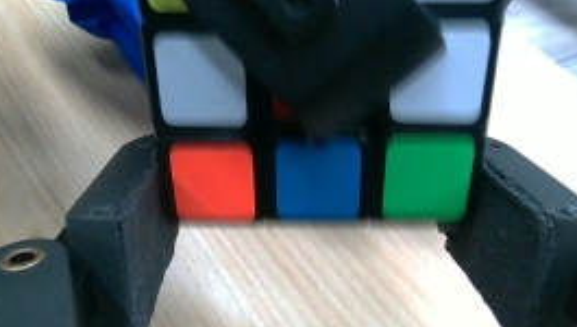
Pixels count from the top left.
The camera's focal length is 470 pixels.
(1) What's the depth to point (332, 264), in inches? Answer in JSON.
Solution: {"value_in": 7.9}
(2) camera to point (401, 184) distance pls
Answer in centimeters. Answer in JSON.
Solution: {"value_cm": 9.4}
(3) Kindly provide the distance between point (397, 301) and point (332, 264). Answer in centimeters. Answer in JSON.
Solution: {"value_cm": 3.0}
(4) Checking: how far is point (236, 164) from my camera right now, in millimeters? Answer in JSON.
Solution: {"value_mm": 93}
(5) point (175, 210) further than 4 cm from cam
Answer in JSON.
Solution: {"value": true}
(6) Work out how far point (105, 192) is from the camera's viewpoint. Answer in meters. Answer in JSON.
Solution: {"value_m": 0.073}
